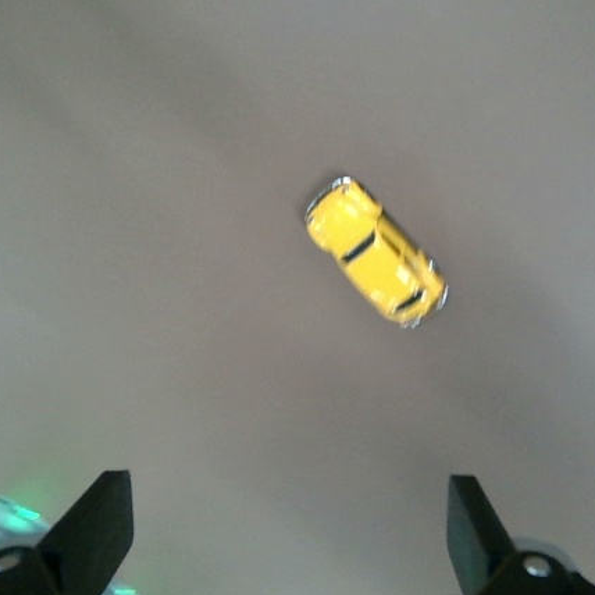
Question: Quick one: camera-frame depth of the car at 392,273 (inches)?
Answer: 13.6 in

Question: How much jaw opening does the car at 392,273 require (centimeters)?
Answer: 4.7 cm

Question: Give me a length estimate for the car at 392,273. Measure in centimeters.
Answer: 10.8 cm

